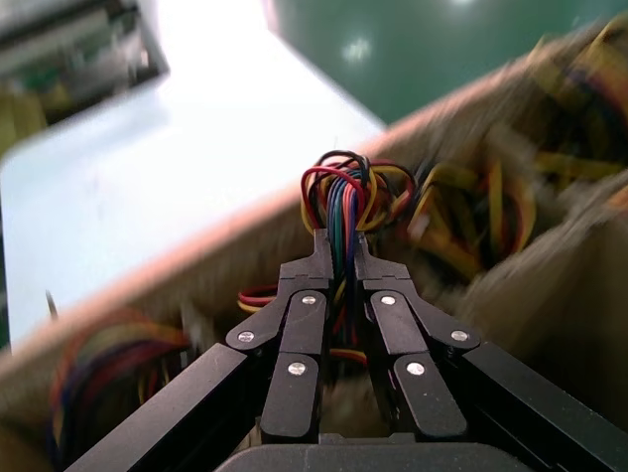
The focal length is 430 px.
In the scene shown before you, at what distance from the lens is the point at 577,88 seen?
22.9 cm

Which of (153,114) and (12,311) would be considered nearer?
(12,311)

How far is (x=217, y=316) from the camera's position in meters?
0.20

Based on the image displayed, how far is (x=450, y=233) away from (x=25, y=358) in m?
0.21

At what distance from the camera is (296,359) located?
0.09 meters

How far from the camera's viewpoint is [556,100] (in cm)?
24.3

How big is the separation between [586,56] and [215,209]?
0.48 m

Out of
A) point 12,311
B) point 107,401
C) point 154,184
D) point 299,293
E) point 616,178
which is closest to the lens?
point 299,293

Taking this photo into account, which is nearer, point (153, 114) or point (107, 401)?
point (107, 401)

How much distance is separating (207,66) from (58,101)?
905 mm

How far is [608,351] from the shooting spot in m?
0.23

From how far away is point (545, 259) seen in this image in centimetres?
19.4

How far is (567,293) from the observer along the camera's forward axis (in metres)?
0.23

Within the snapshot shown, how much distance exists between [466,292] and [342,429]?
0.260 ft

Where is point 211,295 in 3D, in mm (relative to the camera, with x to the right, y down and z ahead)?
(-47, 27, 197)

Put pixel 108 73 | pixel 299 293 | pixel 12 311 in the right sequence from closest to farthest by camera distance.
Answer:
pixel 299 293, pixel 12 311, pixel 108 73

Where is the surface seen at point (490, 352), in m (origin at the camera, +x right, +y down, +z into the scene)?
(0.039, 0.026, 0.095)

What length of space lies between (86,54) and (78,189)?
1.23 m

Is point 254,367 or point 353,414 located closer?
point 254,367

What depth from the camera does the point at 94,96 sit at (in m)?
1.49

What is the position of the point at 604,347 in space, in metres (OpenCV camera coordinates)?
(0.159, 0.061, 0.236)

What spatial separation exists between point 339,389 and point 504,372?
0.303 ft

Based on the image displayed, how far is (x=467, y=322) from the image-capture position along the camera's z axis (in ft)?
0.61
